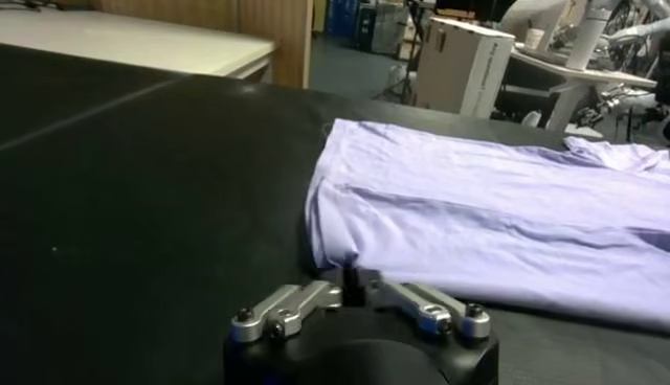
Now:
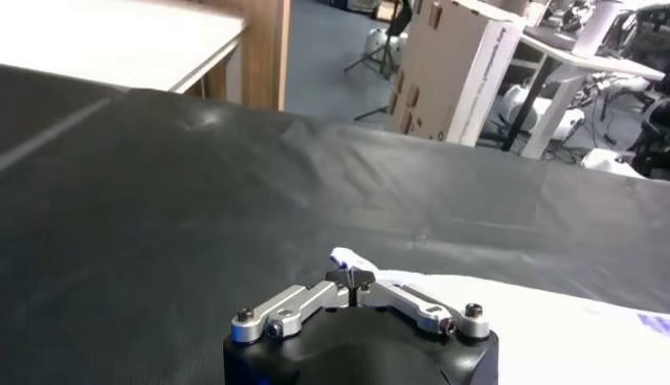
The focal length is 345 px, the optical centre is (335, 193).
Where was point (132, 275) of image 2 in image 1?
[200, 150]
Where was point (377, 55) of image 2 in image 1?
[397, 88]
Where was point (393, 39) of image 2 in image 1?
[412, 73]
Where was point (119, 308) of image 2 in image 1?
[194, 160]
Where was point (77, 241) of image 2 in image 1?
[167, 136]
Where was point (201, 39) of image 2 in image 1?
[240, 54]
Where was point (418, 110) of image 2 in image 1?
hidden
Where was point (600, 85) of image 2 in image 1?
[610, 103]
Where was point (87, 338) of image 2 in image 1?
[177, 168]
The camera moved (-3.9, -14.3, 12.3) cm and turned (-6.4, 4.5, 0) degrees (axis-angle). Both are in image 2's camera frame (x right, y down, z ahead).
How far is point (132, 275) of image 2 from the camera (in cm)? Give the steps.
In image 1: (200, 150)
Lens distortion: small
Corrected for the turn = (200, 150) rotated by (6.4, -4.5, 0) degrees = (164, 108)
Parallax in y = 108 − 275 = -167 px
Pixels from centre = 108 − 193 = -85 px
Depth = (focal length × move down − pixels from centre × move ahead) ÷ parallax = (345 × (-14.3) − (-85) × 12.3) ÷ (-167) = (-4933.5 − (-1045.5)) ÷ (-167) = -3888 ÷ (-167) = 23.3 cm
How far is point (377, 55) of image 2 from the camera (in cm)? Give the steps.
In image 1: (397, 88)
Lens distortion: small
Corrected for the turn = (397, 88) rotated by (6.4, -4.5, 0) degrees = (371, 46)
Parallax in y = 46 − 55 = -9 px, too small to triangulate
Estimated depth ≈ 357.3 cm
